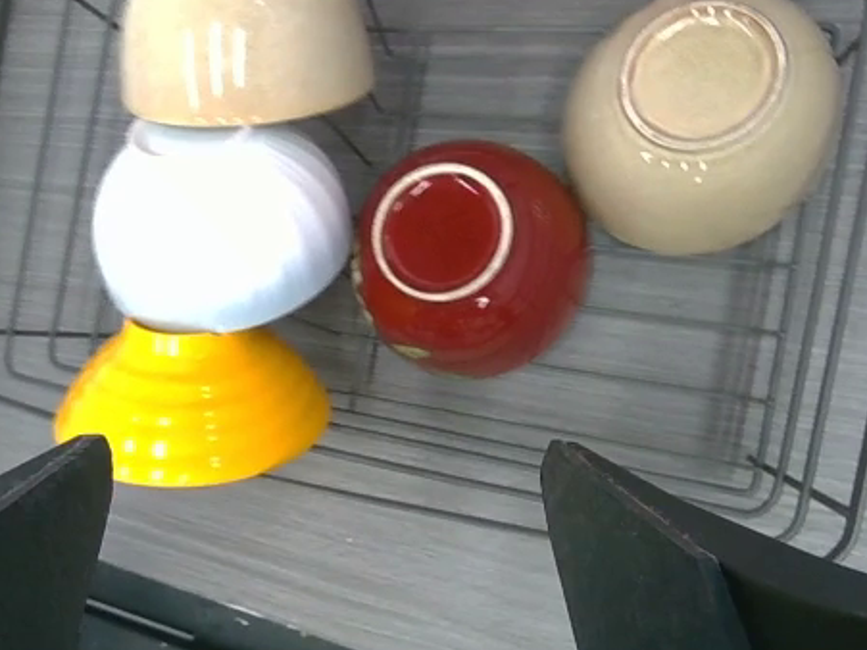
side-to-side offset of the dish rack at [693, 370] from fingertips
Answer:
6.7 inches to the right
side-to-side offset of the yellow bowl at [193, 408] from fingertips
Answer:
2.1 inches to the left
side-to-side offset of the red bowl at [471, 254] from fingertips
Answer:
2.3 inches to the right
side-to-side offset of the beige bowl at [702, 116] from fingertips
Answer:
5.6 inches to the right
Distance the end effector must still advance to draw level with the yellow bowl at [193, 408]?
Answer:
about 3.9 inches
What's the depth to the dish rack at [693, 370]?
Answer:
about 14.0 inches
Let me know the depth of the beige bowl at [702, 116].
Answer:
about 11.1 inches
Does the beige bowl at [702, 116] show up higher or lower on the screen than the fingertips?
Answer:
higher
